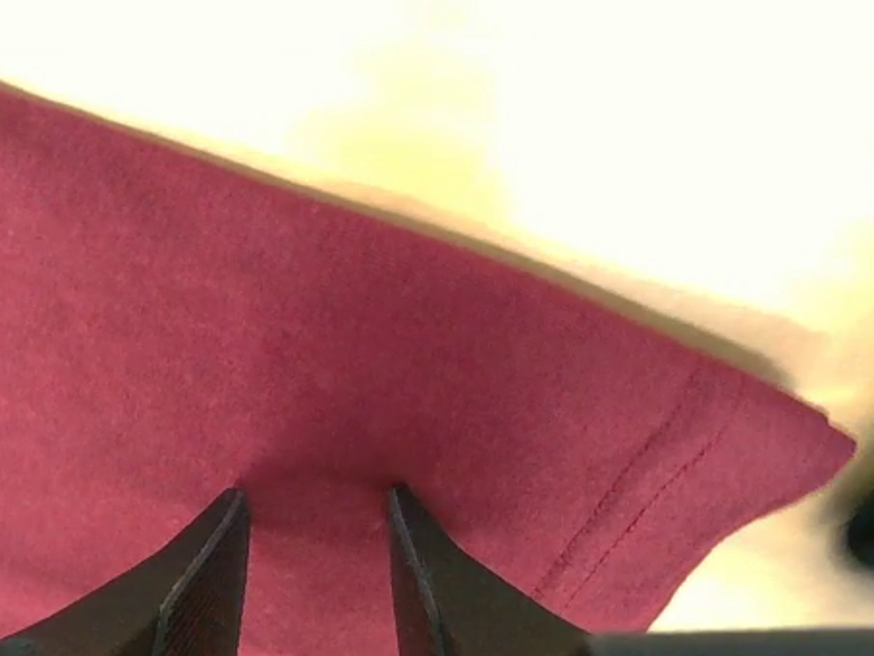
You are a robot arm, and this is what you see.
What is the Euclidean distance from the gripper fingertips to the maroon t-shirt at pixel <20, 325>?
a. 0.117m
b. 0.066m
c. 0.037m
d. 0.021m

b

